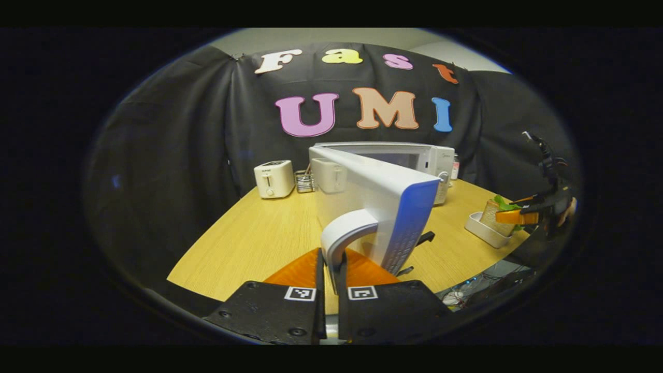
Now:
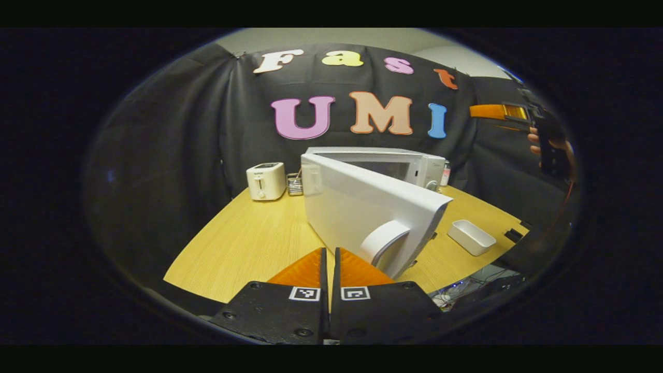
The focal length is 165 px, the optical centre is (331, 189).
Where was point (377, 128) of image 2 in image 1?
[383, 123]
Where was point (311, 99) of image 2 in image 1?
[314, 97]
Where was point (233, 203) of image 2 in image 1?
[241, 202]
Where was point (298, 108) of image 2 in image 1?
[303, 106]
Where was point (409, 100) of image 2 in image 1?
[412, 95]
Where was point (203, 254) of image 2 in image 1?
[209, 253]
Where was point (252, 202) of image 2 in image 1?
[260, 200]
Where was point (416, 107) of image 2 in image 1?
[419, 101]
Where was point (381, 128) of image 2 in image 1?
[387, 123]
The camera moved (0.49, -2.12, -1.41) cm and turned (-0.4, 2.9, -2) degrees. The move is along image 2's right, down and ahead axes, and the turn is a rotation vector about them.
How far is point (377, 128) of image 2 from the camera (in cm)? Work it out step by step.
Same point in image 1: (383, 123)
Lens distortion: too large to triangulate
Estimated depth ≈ 78.3 cm
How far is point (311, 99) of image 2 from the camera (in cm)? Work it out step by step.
Same point in image 1: (314, 97)
Lens distortion: too large to triangulate
Estimated depth ≈ 69.4 cm
